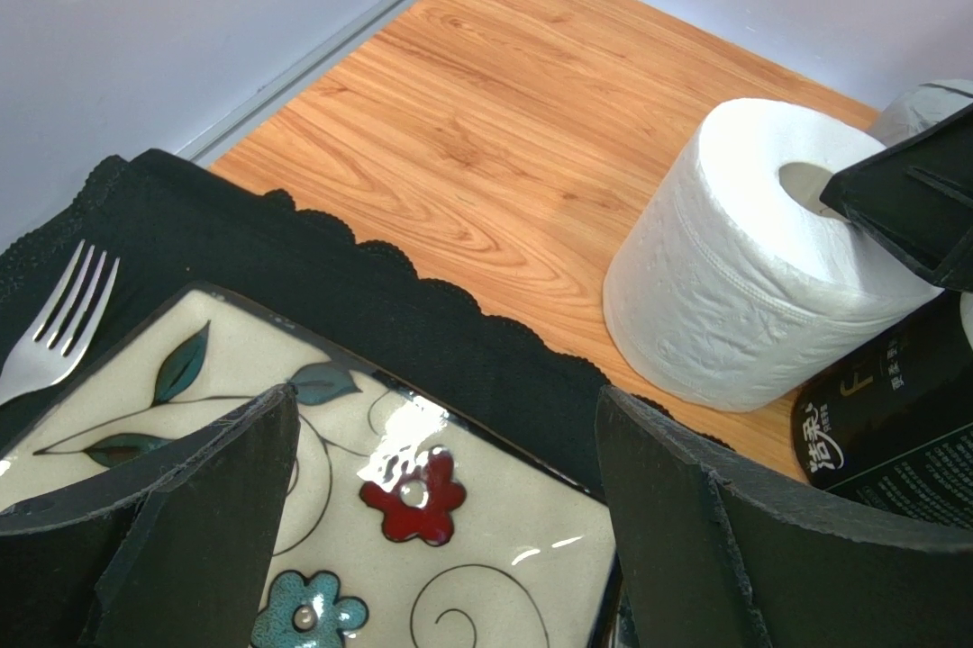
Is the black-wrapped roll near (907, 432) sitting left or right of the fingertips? It's right for the black-wrapped roll near (907, 432).
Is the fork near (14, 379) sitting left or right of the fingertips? It's left for the fork near (14, 379).
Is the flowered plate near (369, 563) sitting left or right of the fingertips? It's left for the flowered plate near (369, 563).
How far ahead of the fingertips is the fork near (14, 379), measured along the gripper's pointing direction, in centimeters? 5.0cm from the fingertips.
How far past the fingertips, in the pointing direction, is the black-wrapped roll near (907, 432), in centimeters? That'd be 3.5cm.
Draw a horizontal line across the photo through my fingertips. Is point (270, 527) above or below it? Point (270, 527) appears below the fingertips in the photo.
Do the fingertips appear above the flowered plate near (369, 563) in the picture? Yes.
